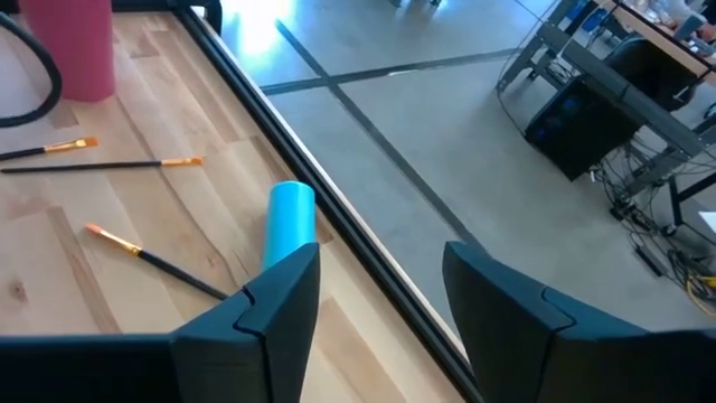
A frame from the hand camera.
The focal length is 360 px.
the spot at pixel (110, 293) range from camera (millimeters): 306
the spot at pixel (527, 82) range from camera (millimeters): 2974
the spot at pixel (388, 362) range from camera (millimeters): 357
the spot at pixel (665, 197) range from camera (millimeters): 2466
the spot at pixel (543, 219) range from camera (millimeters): 2000
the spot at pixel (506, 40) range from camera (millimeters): 3396
